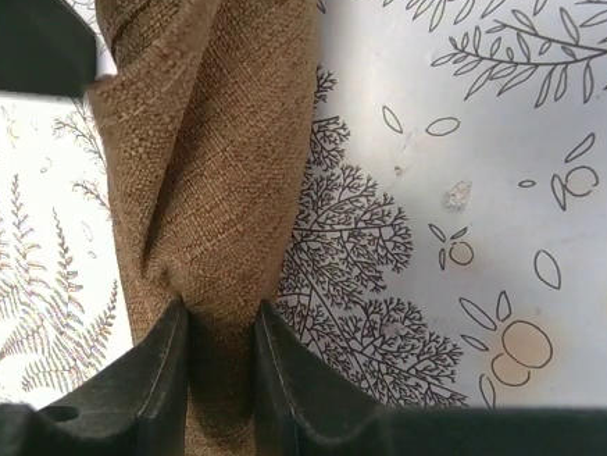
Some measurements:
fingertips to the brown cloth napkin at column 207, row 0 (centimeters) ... 8
